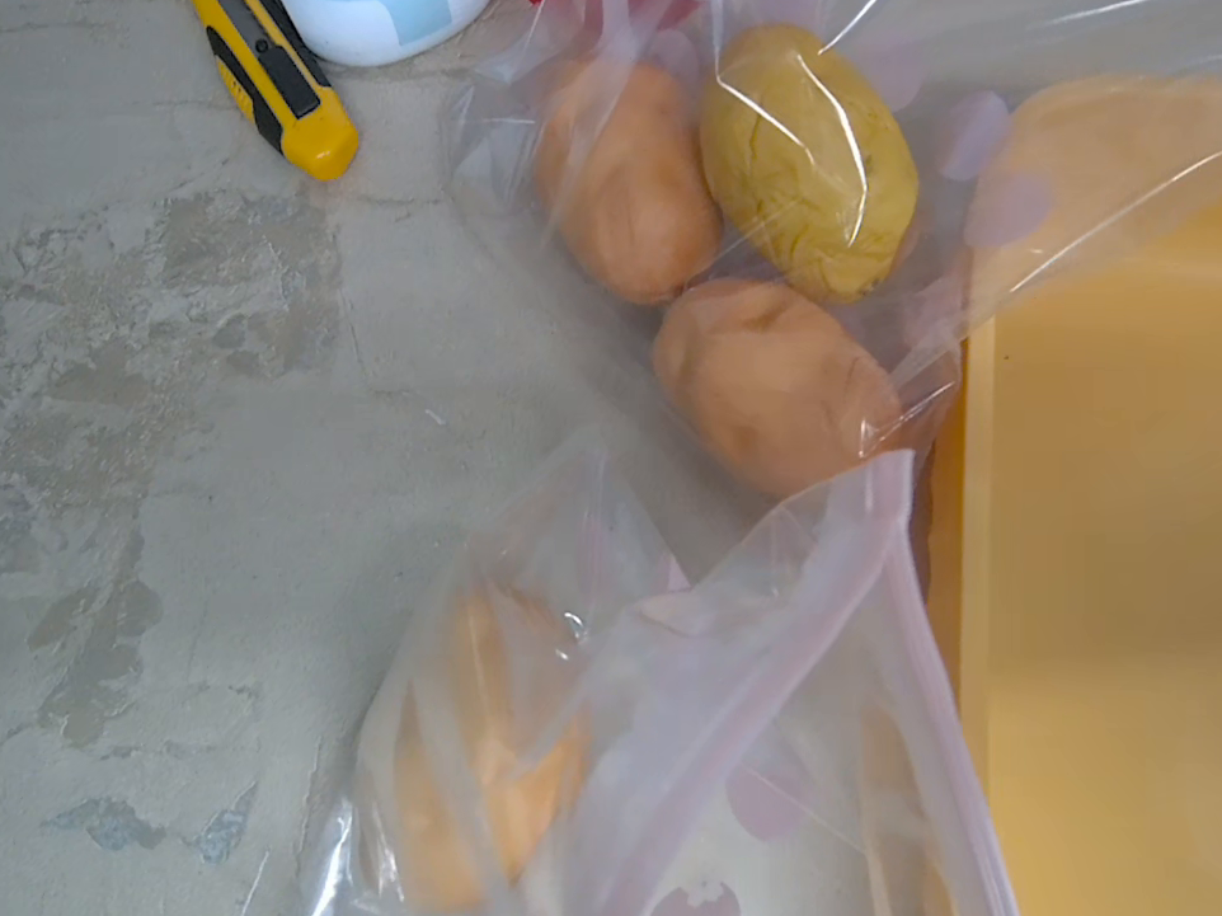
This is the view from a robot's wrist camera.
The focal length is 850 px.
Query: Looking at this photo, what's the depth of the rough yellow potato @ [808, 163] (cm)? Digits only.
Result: 26.5
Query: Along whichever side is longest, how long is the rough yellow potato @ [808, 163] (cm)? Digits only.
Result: 8.1
